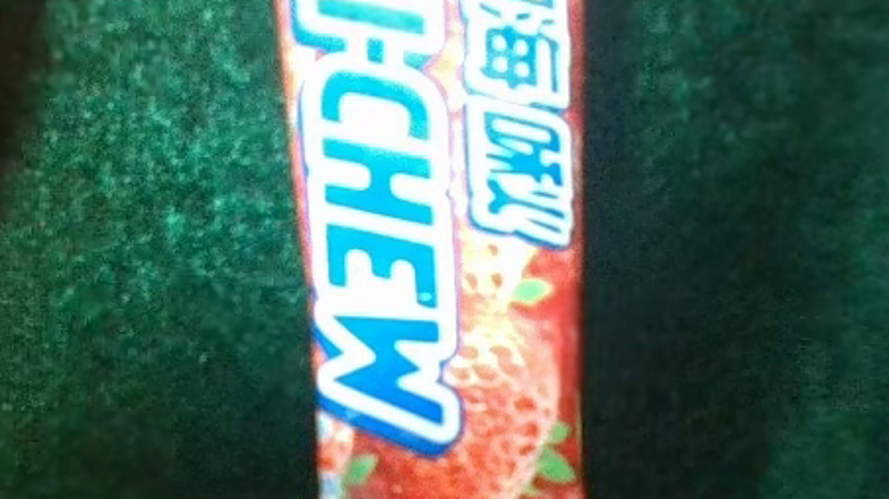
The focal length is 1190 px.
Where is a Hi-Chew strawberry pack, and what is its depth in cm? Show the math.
Position in the image: (433, 50)
Opposite edges: (317, 383), (576, 374)
Size in pixels = √((576 − 317)² + (383 − 374)²) = 259 px
Actual size ≈ 2.4 cm
Depth = focal length × actual size / size in pixels = 1190 × 2.4 / 259 = 11.0 cm
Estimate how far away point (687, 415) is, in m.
0.128
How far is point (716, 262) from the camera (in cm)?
12.7
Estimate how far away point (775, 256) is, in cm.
12.7
